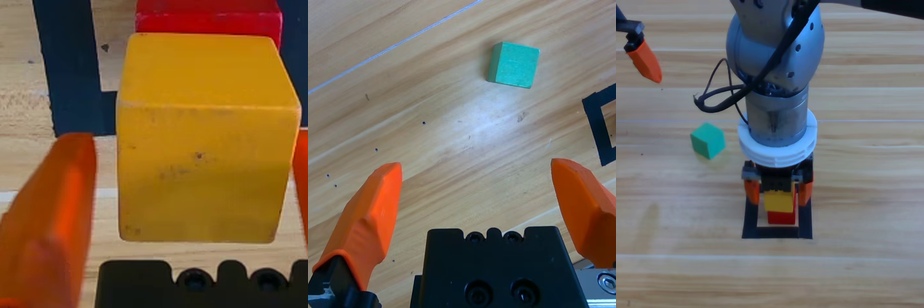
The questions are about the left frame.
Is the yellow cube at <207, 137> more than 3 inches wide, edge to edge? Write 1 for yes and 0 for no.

0

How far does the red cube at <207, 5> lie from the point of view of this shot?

5.5 inches

